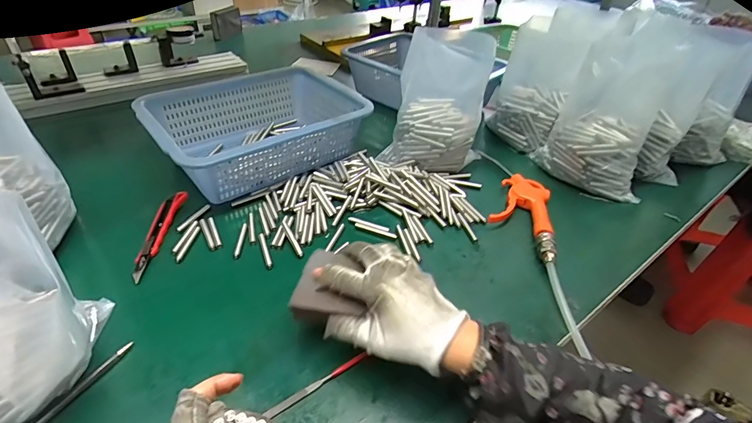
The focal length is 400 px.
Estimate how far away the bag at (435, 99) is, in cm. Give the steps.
Opposite edges: (452, 29), (421, 168)
Physical size ~ 22.1 cm
Apparent size = sqrt((452 - 421)**2 + (168 - 29)**2) = 142 px
Depth = focal length * physical size / apparent size = 400 * 22.1 / 142 = 62.3 cm
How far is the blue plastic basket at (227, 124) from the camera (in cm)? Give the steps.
Opposite edges: (158, 147), (373, 106)
Physical size ~ 34.4 cm
Apparent size = sqrt((373 - 158)**2 + (147 - 106)**2) = 219 px
Depth = focal length * physical size / apparent size = 400 * 34.4 / 219 = 62.8 cm
